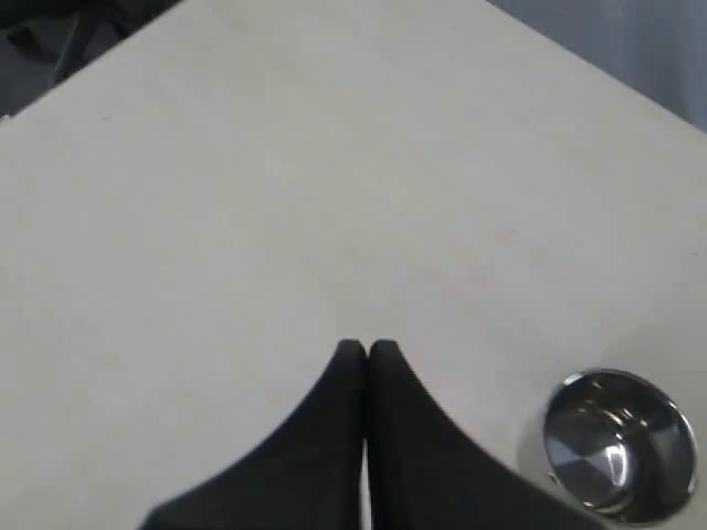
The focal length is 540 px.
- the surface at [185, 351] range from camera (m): 0.37
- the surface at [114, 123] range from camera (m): 0.47
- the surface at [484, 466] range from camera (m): 0.07
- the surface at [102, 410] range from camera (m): 0.37
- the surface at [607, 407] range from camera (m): 0.28
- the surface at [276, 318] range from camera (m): 0.38
